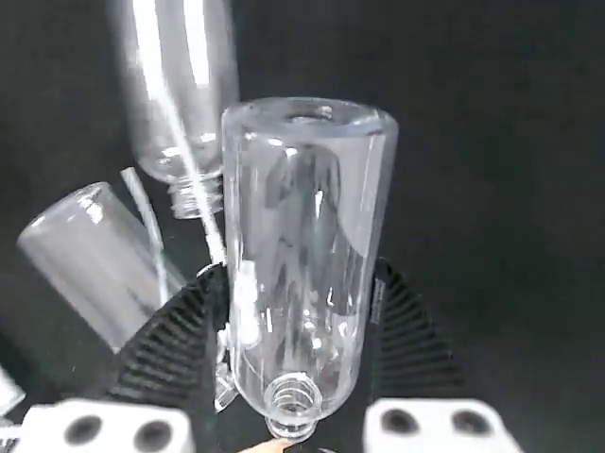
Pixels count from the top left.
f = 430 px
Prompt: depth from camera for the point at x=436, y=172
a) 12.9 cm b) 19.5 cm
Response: b

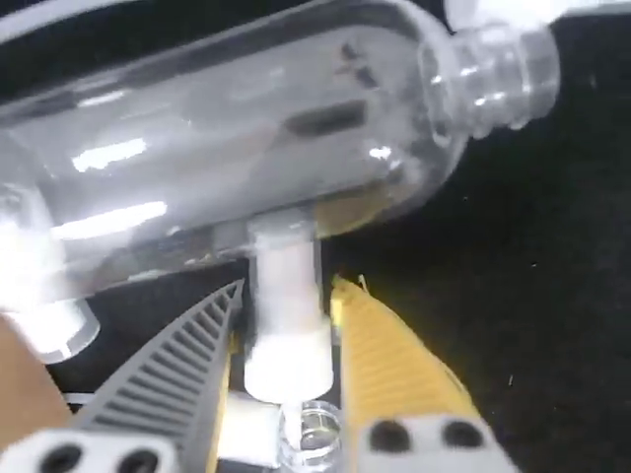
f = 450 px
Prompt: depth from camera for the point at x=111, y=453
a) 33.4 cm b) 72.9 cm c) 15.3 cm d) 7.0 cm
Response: d

